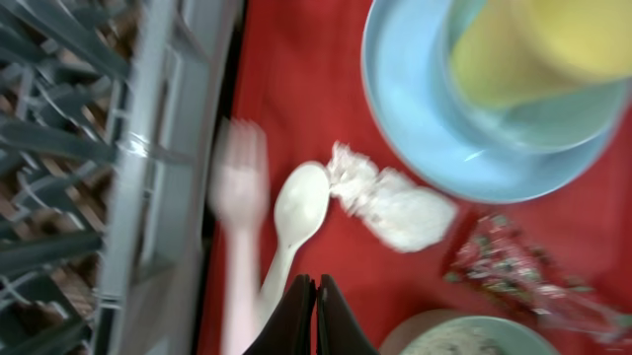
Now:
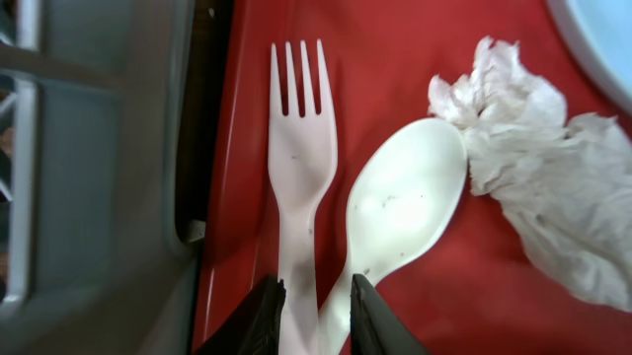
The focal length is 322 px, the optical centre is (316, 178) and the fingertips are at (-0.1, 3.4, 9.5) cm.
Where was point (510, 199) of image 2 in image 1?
[362, 215]
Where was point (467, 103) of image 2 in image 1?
[334, 172]
